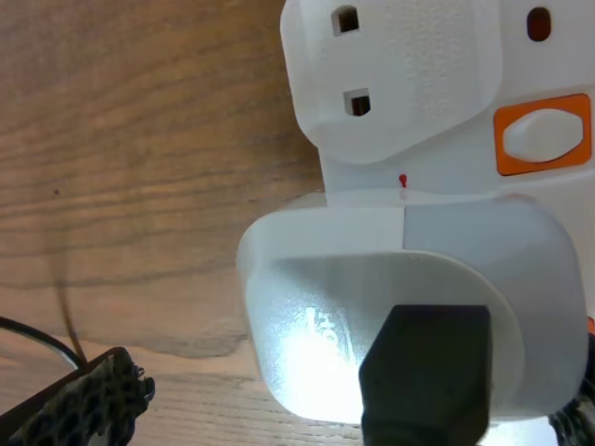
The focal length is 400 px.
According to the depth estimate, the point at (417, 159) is 97 mm from the camera.
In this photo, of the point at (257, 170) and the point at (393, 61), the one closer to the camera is the point at (393, 61).
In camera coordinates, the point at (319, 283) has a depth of 81 mm.
